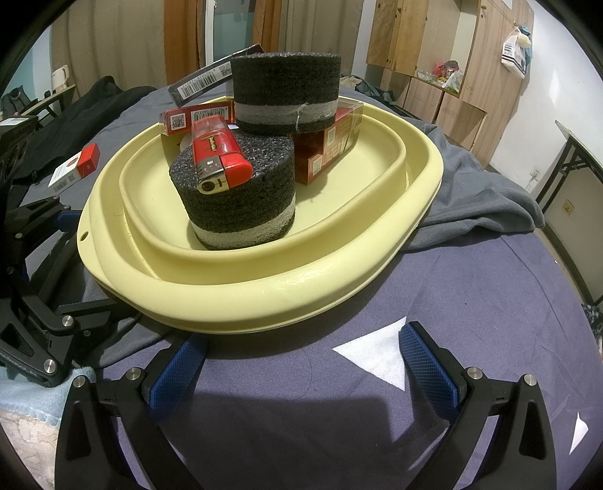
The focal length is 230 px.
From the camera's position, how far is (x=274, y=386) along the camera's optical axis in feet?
0.287

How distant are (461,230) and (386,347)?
0.099 m

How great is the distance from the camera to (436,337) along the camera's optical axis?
10.2 centimetres

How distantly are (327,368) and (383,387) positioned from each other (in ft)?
0.092

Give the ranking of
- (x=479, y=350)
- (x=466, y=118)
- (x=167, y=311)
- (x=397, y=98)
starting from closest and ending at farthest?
(x=167, y=311) → (x=479, y=350) → (x=466, y=118) → (x=397, y=98)

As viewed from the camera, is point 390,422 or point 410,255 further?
point 410,255

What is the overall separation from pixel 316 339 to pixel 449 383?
6.2 cm

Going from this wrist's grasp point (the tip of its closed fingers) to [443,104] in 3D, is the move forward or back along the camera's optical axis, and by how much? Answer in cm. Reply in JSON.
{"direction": "forward", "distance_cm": 100.1}

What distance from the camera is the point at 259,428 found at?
76mm

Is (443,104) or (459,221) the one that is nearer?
(459,221)

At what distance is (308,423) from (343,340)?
4.2 cm

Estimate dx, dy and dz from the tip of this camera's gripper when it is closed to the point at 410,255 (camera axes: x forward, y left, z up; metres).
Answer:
(0.005, -0.063, 0.037)

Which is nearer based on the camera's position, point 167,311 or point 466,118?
point 167,311

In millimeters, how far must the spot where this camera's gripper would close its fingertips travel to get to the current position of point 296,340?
28

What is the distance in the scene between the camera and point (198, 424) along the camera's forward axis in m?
0.073

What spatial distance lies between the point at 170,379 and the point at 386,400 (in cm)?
8.9

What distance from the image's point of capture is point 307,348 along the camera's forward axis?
0.100m

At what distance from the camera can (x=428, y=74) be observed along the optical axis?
1.157 m

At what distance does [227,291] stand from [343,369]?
0.205ft

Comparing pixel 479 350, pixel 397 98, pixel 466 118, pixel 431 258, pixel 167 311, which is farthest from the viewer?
pixel 397 98

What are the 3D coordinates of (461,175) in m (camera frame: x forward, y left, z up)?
(0.158, -0.132, 0.069)

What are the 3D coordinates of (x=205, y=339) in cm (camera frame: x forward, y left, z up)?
(9.6, 4.6, -3.8)

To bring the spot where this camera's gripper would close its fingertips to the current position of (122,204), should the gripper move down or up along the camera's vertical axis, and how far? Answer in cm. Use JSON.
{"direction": "up", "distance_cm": 6.9}

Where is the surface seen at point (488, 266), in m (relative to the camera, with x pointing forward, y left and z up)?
(0.130, -0.131, -0.007)

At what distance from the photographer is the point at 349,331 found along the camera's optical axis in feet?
0.344

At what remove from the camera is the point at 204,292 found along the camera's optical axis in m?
0.067

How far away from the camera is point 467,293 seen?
11.8cm
